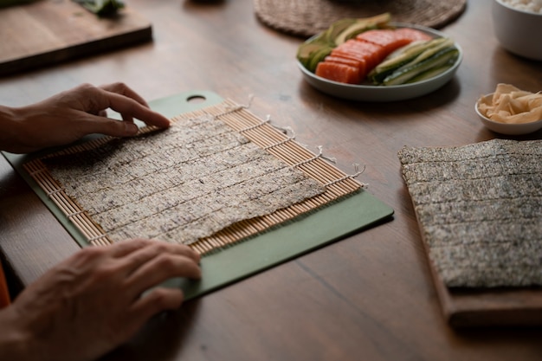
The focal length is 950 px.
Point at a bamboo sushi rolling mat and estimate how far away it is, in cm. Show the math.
Location: (234, 230)
Opposite edges: (44, 189), (353, 176)
Size in the image = sqrt((353 - 44)**2 + (189 - 176)**2) = 309 px
Real size ~ 29.3 cm
Distance from the camera = focal length * real size / size in the image = 950 * 29.3 / 309 = 90.1 cm
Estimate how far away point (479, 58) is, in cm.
113.1
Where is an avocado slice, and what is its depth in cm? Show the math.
Location: (363, 27)
Opposite edges: (335, 39), (390, 14)
Size in the image = sqrt((390 - 335)**2 + (39 - 14)**2) = 60 px
Real size ~ 7.3 cm
Distance from the camera = focal length * real size / size in the image = 950 * 7.3 / 60 = 115.6 cm
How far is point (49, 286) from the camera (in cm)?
74.9
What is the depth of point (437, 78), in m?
1.031
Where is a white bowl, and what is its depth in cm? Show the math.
Location: (383, 90)
Opposite edges: (309, 83), (458, 66)
Size in the image = sqrt((458 - 309)**2 + (83 - 66)**2) = 150 px
Real size ~ 16.3 cm
Distance from the camera = focal length * real size / size in the image = 950 * 16.3 / 150 = 103.2 cm
